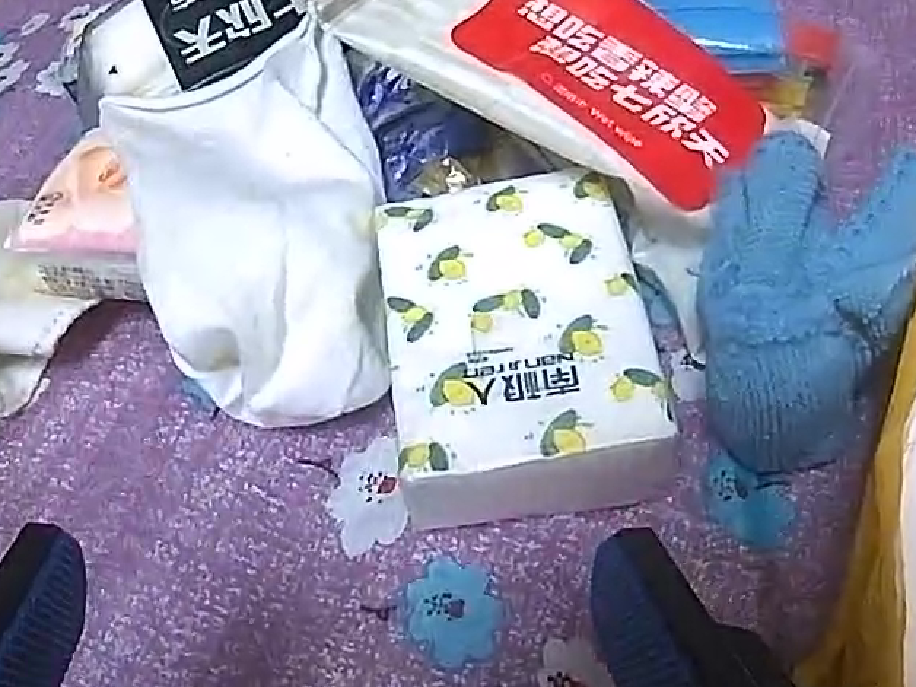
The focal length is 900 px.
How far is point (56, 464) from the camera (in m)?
0.22
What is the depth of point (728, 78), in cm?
18.5
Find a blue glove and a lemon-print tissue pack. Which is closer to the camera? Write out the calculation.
Blue glove: at (798, 296), depth ~ 13.9 cm
Lemon-print tissue pack: at (522, 349), depth ~ 17.0 cm
Depths: 13.9 < 17.0
Answer: blue glove
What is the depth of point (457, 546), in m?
0.17
